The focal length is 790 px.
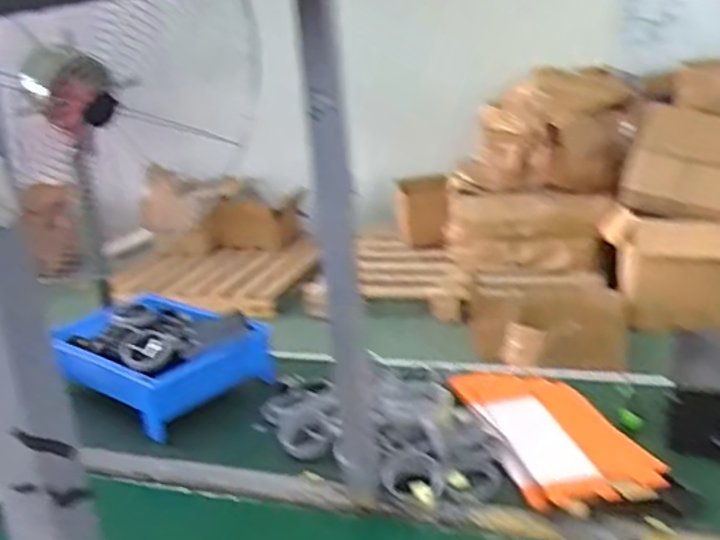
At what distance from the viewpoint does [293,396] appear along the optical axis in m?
1.053

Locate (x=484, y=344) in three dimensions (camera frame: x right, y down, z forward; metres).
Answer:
(0.427, 0.256, 2.772)

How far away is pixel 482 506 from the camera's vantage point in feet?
2.675

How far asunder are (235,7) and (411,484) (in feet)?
3.945

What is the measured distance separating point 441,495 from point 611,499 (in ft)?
0.546

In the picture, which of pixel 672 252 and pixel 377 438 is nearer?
pixel 377 438

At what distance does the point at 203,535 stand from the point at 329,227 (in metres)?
0.368

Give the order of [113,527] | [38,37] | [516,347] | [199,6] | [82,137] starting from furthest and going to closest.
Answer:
[516,347] → [199,6] → [82,137] → [38,37] → [113,527]

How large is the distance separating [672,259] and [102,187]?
1.913m

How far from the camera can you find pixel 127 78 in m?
1.602

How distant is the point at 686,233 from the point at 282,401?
2.028 metres

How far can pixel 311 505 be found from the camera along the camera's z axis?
870 millimetres

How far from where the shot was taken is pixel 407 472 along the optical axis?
33.82 inches

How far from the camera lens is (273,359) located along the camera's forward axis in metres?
1.155

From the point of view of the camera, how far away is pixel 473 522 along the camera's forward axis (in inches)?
31.61

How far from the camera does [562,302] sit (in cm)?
262.7

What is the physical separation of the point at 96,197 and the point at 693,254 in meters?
1.945

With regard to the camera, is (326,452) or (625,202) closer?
(326,452)

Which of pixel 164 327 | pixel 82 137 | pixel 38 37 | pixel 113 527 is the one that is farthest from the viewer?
pixel 82 137

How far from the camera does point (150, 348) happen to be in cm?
97.0

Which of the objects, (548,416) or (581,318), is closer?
(548,416)

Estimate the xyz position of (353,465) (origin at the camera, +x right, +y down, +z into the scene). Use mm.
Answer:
(-7, 217, 879)

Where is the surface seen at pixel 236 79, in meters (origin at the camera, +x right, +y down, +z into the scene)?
(-0.290, -0.446, 1.850)
